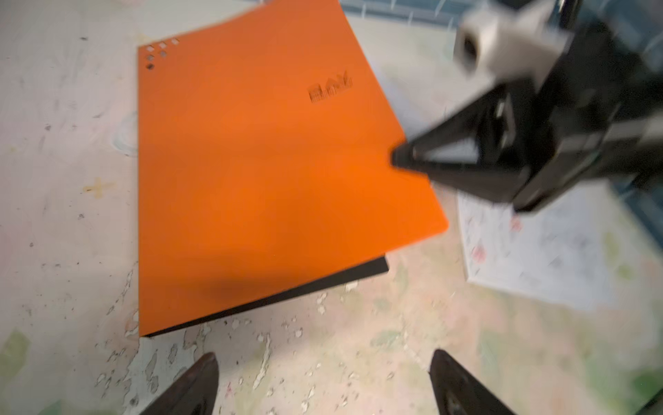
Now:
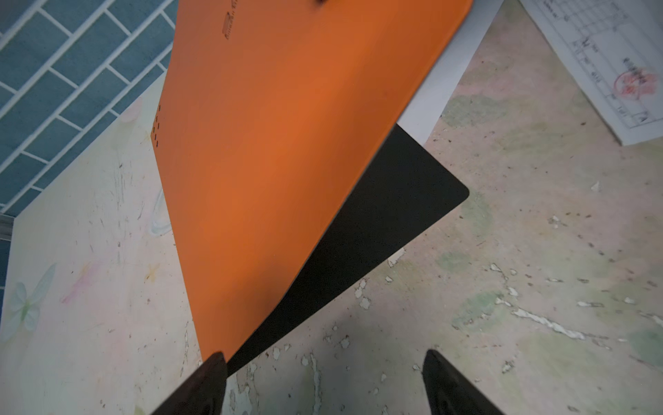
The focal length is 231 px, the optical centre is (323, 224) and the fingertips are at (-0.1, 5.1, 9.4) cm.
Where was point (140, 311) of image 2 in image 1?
[61, 222]
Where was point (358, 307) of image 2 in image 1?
[315, 310]
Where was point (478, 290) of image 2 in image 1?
[389, 326]
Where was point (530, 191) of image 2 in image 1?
[429, 281]
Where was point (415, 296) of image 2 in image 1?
[355, 317]
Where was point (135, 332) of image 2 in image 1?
[43, 244]
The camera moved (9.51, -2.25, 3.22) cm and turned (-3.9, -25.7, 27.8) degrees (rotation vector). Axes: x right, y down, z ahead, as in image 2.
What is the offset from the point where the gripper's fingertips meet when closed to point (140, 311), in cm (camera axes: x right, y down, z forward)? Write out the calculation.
In image 1: (61, 222)
Lens distortion: small
With the camera's turn undone = (61, 222) rotated by (3.9, 25.7, -27.8) degrees = (240, 277)
Parallax in x = 240 - 140 = 100 px
Pixels from centre = 240 - 323 = -83 px
Depth = (focal length · move right - pixels from centre · move ahead) / parallax = (231 · 9.51 - (-83) · 3.22) / 100 = (2196.81 - (-267.26)) / 100 = 2464.07 / 100 = 24.6 cm
Right of the camera ≈ -19.6 cm
Down from the camera ≈ 8.5 cm
From the fingertips = (right, down, depth) - fingertips = (-19.6, 8.5, 24.6) - (-0.1, 5.1, 9.4) = (-19.5, 3.4, 15.2) cm
Would the fingertips close on that exact spot? no
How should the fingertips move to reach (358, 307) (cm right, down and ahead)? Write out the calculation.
In image 1: (315, 310)
Lens distortion: small
With the camera's turn undone = (315, 310) rotated by (3.9, 25.7, -27.8) degrees = (463, 269)
Parallax in x = 463 - 358 = 105 px
Pixels from centre = 463 - 323 = 140 px
Depth = (focal length · move right - pixels from centre · move ahead) / parallax = (231 · 9.51 - 140 · 3.22) / 105 = (2196.81 - 450.8) / 105 = 1746.01 / 105 = 16.6 cm
Right of the camera ≈ 2.5 cm
Down from the camera ≈ 5.5 cm
From the fingertips = (right, down, depth) - fingertips = (2.5, 5.5, 16.6) - (-0.1, 5.1, 9.4) = (2.6, 0.4, 7.2) cm
Would the fingertips close on that exact spot? no
